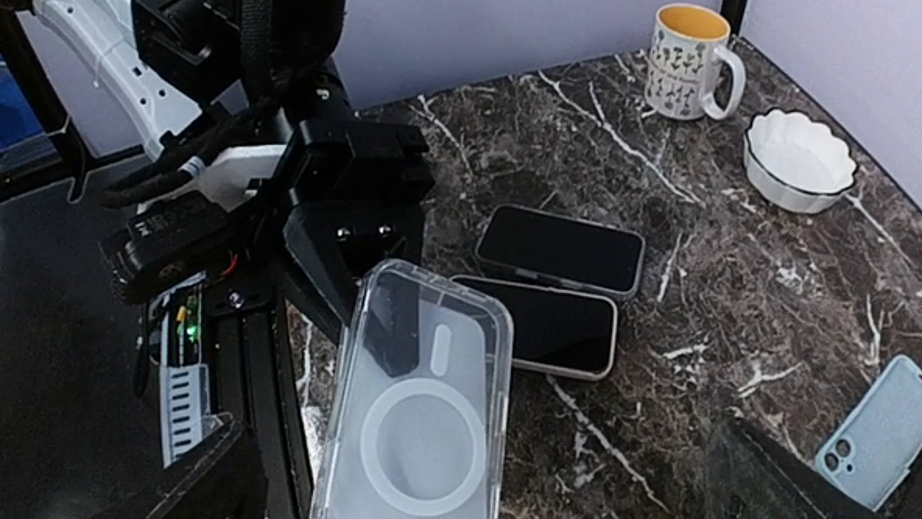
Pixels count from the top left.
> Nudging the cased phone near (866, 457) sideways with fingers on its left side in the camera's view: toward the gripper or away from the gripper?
Away from the gripper
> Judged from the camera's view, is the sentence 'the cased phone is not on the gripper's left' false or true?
True
